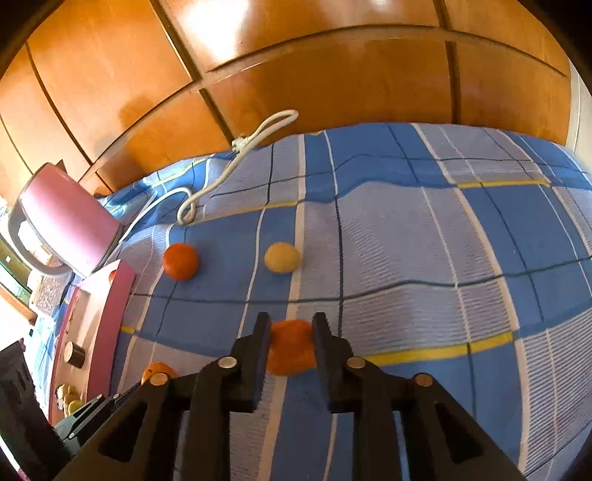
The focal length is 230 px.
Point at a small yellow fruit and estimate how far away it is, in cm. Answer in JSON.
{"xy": [282, 258], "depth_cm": 18.1}
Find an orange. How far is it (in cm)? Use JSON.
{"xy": [180, 259], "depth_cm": 20.7}
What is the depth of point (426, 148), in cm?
22.1
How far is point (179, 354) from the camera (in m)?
0.17
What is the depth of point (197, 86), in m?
0.27
